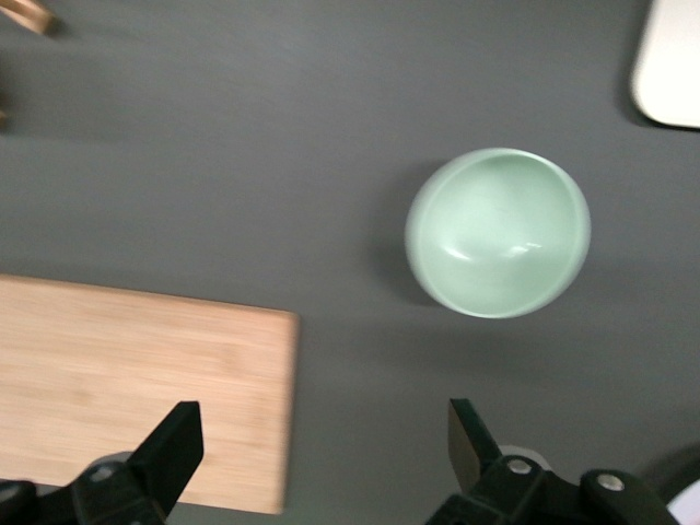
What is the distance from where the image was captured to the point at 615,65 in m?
0.342

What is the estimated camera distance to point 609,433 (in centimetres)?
43.2

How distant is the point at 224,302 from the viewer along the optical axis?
413mm

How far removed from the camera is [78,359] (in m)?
0.425

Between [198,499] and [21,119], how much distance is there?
41.8 cm

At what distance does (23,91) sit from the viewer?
14.56 inches

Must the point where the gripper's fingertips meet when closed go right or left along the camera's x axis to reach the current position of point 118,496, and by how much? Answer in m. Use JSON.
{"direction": "left", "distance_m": 0.044}

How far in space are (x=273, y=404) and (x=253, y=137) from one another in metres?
0.258

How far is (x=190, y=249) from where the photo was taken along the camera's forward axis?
40.1cm

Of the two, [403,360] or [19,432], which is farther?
[19,432]

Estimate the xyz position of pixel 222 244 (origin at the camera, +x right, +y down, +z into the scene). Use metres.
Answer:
(-0.123, -0.021, 0.398)

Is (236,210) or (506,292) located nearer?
(506,292)

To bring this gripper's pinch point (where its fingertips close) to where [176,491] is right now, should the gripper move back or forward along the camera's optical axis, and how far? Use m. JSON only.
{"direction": "back", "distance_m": 0.035}

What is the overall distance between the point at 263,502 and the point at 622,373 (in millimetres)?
399

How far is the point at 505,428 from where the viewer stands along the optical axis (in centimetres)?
43.6

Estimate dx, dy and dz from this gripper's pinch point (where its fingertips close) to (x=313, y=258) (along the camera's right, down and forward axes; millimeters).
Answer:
(-27, -70, 233)

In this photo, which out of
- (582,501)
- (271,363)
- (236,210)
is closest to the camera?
(582,501)

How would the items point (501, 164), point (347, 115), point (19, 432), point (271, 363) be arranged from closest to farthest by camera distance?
point (501, 164) → point (347, 115) → point (271, 363) → point (19, 432)

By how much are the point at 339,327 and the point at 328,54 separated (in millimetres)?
245

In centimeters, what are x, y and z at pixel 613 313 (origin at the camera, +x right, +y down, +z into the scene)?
(24.6, 4.4, 39.8)

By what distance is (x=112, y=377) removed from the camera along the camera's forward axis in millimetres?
428

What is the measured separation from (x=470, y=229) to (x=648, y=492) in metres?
0.295

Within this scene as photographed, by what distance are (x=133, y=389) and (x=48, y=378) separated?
9.0 centimetres

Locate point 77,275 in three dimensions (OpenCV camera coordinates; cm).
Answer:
(-27.2, 0.8, 41.4)

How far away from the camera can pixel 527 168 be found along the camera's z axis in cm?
33.2

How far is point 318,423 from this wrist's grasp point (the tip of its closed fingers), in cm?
29.9
